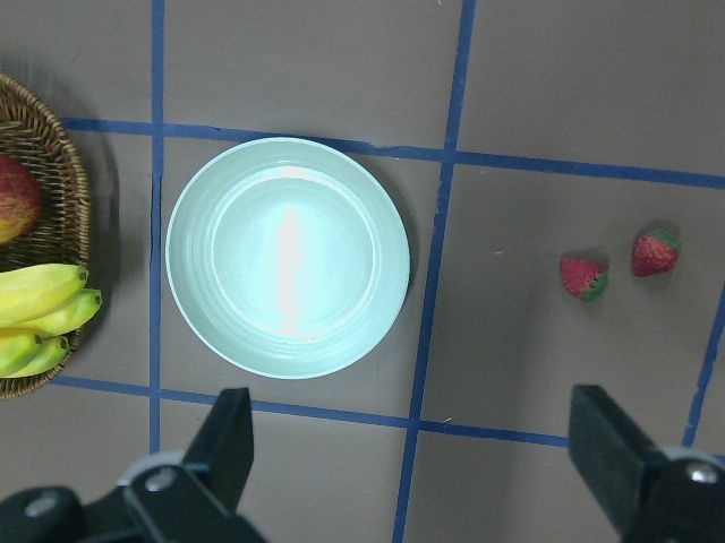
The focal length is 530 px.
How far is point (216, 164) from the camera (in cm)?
41.1
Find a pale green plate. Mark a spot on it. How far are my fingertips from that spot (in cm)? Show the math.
Where the fingertips would meet: at (409, 398), depth ≈ 15.9 cm
Pale green plate: at (288, 259), depth ≈ 44.2 cm
Forward = object depth − fingertip depth = 44.2 − 15.9 = 28.3 cm
Right of the fingertips ≈ -8.1 cm
Down from the fingertips ≈ -4.7 cm
Straight-line distance = √(forward² + right² + down²) = √(28.3² + (-8.1)² + (-4.7)²) = 29.8 cm
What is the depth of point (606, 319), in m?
0.44
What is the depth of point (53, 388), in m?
0.49
